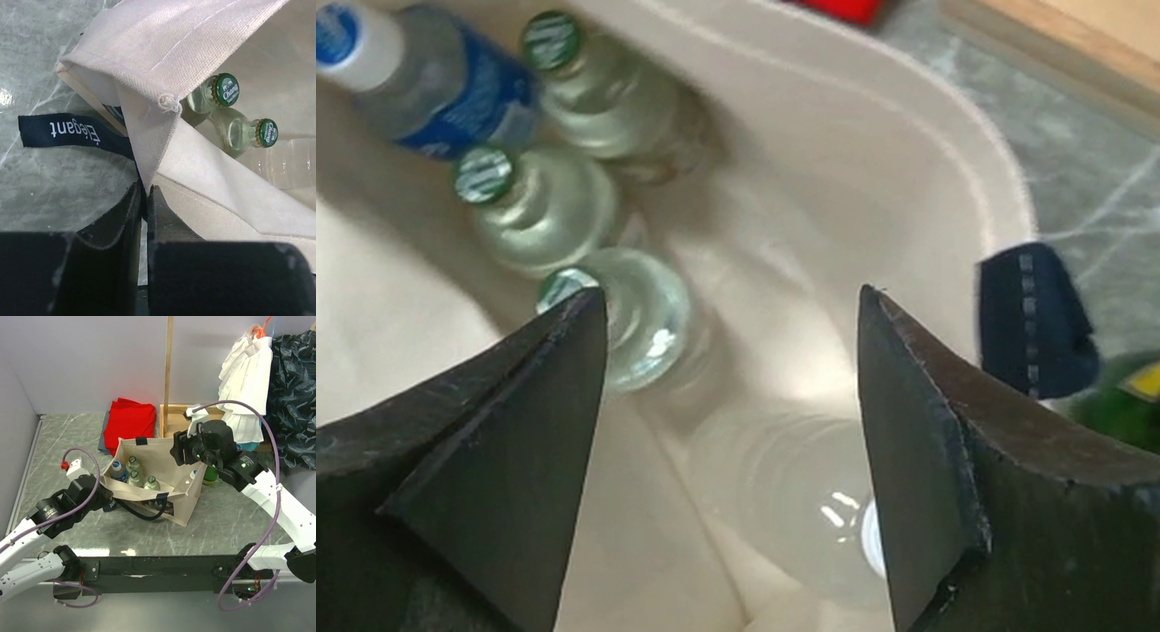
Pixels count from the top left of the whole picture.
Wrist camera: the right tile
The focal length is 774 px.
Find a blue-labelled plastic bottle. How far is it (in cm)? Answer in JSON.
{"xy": [437, 83], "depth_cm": 31.8}
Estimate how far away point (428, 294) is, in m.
0.294
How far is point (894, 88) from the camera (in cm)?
22.2
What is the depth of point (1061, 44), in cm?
42.1
